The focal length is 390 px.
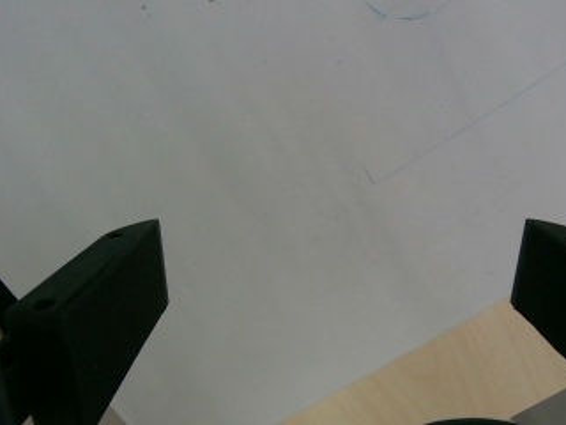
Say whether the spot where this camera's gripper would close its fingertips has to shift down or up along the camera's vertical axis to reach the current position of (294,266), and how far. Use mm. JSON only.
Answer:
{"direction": "down", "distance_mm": 37}

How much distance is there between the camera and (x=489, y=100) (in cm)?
28.4

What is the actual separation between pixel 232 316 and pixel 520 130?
273 millimetres

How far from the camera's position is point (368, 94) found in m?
0.282

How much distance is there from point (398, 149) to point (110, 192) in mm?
220

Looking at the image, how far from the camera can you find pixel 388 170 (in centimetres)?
29.5

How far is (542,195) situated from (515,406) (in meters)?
0.196

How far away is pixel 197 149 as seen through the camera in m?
0.287

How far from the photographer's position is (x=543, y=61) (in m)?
0.278

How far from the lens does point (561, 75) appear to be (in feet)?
0.921

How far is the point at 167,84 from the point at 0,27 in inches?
4.39

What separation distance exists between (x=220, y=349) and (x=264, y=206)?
129 millimetres

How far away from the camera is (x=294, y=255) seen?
12.18 inches

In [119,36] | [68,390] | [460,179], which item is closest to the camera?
[68,390]

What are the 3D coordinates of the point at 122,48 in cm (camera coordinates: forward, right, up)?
(27.0, -11.0, 11.3)

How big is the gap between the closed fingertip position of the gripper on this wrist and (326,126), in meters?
0.190

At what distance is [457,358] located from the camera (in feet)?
1.088

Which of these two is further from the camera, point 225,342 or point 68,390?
point 225,342

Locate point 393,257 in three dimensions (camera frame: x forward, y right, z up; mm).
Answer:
(311, 91, -37)

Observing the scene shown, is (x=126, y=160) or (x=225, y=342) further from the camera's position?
(x=225, y=342)

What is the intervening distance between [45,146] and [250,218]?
0.511 feet

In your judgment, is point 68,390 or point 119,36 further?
point 119,36

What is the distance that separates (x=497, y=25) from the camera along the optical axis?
0.892ft

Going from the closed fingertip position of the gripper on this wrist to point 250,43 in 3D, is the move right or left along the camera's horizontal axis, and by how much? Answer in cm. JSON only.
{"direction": "left", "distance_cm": 3.7}

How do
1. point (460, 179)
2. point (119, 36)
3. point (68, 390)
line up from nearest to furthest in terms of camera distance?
point (68, 390)
point (119, 36)
point (460, 179)

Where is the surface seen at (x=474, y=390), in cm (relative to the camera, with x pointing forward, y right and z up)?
(33.8, 17.4, -16.1)

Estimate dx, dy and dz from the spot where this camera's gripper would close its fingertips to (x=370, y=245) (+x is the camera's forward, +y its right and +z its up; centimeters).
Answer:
(19.7, 5.7, -2.0)
